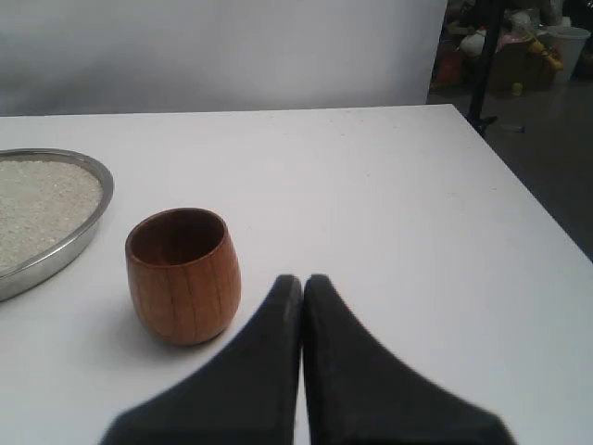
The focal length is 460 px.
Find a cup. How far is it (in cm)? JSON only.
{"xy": [183, 275], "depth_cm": 28.2}
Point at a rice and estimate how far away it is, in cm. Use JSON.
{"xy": [48, 197], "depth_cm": 44.4}
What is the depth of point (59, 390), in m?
0.301
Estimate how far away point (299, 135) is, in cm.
62.1
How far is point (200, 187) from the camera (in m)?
0.510
